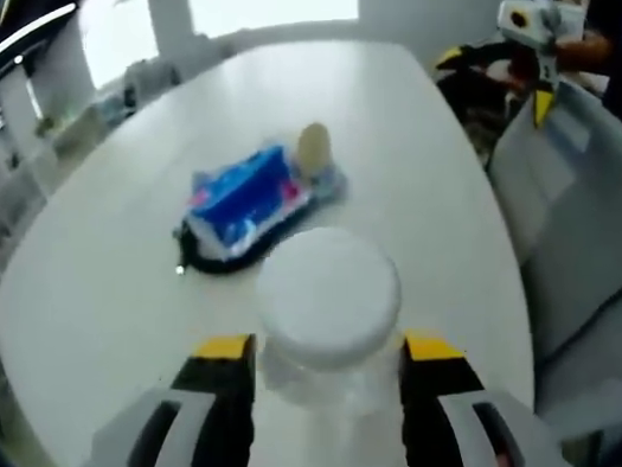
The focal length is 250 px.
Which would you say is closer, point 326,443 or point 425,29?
point 326,443

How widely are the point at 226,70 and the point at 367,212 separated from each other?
121.6cm

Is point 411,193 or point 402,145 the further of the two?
point 402,145

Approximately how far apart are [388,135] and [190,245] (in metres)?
0.380

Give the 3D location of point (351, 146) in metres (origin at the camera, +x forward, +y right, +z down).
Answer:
(0.411, 0.068, -0.149)

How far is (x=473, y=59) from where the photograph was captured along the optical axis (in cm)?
23.5

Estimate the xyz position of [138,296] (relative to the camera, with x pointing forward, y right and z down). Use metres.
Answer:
(0.252, -0.215, 0.078)

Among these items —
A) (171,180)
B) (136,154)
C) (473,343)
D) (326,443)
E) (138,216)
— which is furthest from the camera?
(136,154)

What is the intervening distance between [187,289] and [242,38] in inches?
108.98

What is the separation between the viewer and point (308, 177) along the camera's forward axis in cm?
31.6

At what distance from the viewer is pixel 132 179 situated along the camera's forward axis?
43.2 cm

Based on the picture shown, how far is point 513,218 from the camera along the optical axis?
0.276 m

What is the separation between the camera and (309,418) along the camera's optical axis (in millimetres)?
165

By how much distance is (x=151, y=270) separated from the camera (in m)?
0.276

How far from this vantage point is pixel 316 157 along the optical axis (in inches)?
12.42

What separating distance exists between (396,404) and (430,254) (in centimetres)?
16.4

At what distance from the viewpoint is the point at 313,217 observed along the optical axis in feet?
1.017
